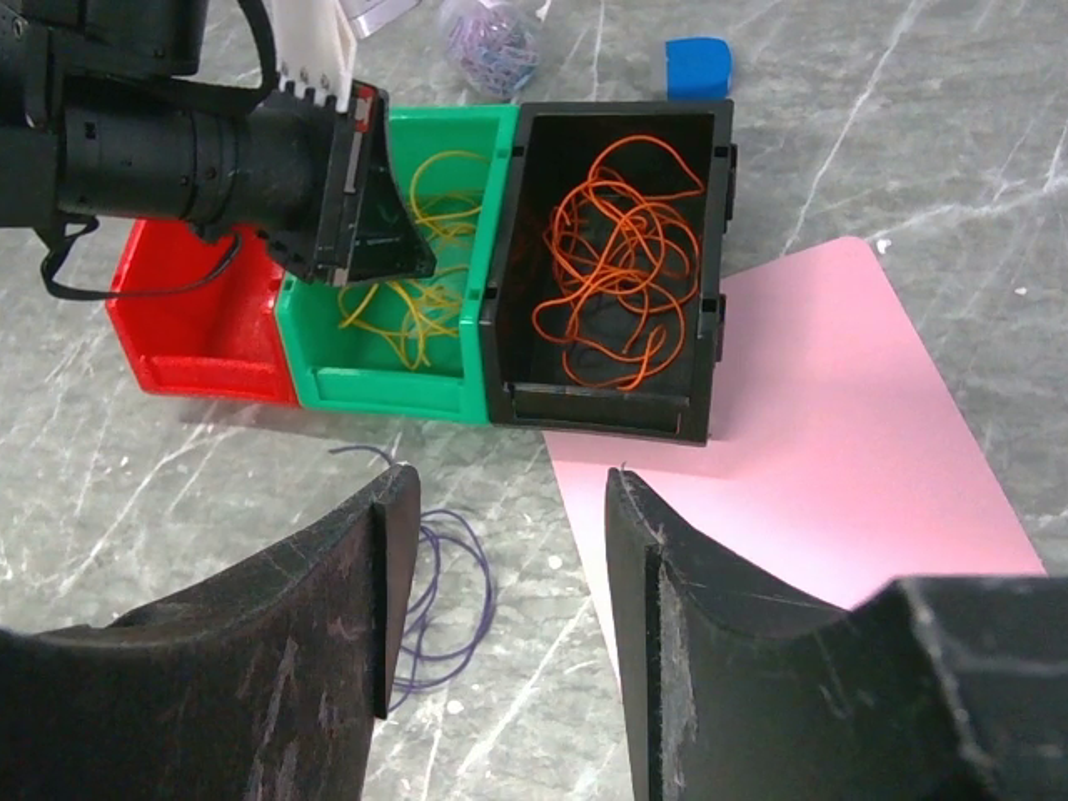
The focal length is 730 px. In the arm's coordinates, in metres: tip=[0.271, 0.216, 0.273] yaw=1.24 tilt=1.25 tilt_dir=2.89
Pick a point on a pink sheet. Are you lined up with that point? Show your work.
Pink sheet: pixel (803, 434)
Where the gripper would land if lowered straight down: (637, 605)
Offset right in the picture ~ 0.095 m
Offset up in the picture ~ 0.090 m
Picture right, in the arm's axes = (cos(yaw), sin(yaw)) = (cos(1.24), sin(1.24)) = (0.325, 0.946)
Picture up, in the arm's axes = (-sin(yaw), cos(yaw)) = (-0.946, 0.325)
Move = offset right * picture right + offset up * picture up = 0.095 * (0.325, 0.946) + 0.090 * (-0.946, 0.325) = (-0.054, 0.119) m
Target = tip + move = (0.271, 0.216) + (-0.054, 0.119) = (0.217, 0.335) m
Distance to move = sqrt((-0.054)**2 + 0.119**2) = 0.131 m
Lined up (within 0.02 m)? 0.131 >= 0.02, so no
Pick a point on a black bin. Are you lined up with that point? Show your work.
Black bin: pixel (603, 406)
Where the gripper would land if lowered straight down: (637, 605)
Offset right in the picture ~ -0.009 m
Offset up in the picture ~ 0.098 m
Picture right, in the arm's axes = (cos(yaw), sin(yaw)) = (cos(1.24), sin(1.24)) = (0.325, 0.946)
Picture up, in the arm's axes = (-sin(yaw), cos(yaw)) = (-0.946, 0.325)
Move = offset right * picture right + offset up * picture up = -0.009 * (0.325, 0.946) + 0.098 * (-0.946, 0.325) = (-0.096, 0.023) m
Target = tip + move = (0.271, 0.216) + (-0.096, 0.023) = (0.175, 0.239) m
Distance to move = sqrt((-0.096)**2 + 0.023**2) = 0.099 m
Lined up (within 0.02 m)? 0.099 >= 0.02, so no
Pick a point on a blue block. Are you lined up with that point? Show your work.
Blue block: pixel (698, 64)
Where the gripper would land if lowered straight down: (637, 605)
Offset right in the picture ~ 0.058 m
Offset up in the picture ~ 0.337 m
Picture right, in the arm's axes = (cos(yaw), sin(yaw)) = (cos(1.24), sin(1.24)) = (0.325, 0.946)
Picture up, in the arm's axes = (-sin(yaw), cos(yaw)) = (-0.946, 0.325)
Move = offset right * picture right + offset up * picture up = 0.058 * (0.325, 0.946) + 0.337 * (-0.946, 0.325) = (-0.300, 0.164) m
Target = tip + move = (0.271, 0.216) + (-0.300, 0.164) = (-0.029, 0.380) m
Distance to move = sqrt((-0.300)**2 + 0.164**2) = 0.342 m
Lined up (within 0.02 m)? 0.342 >= 0.02, so no
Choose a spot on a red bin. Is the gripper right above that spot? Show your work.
Red bin: pixel (202, 364)
Where the gripper would land if lowered straight down: (637, 605)
Offset right in the picture ~ -0.257 m
Offset up in the picture ~ 0.142 m
Picture right, in the arm's axes = (cos(yaw), sin(yaw)) = (cos(1.24), sin(1.24)) = (0.325, 0.946)
Picture up, in the arm's axes = (-sin(yaw), cos(yaw)) = (-0.946, 0.325)
Move = offset right * picture right + offset up * picture up = -0.257 * (0.325, 0.946) + 0.142 * (-0.946, 0.325) = (-0.218, -0.197) m
Target = tip + move = (0.271, 0.216) + (-0.218, -0.197) = (0.053, 0.019) m
Distance to move = sqrt((-0.218)**2 + (-0.197)**2) = 0.294 m
Lined up (within 0.02 m)? 0.294 >= 0.02, so no
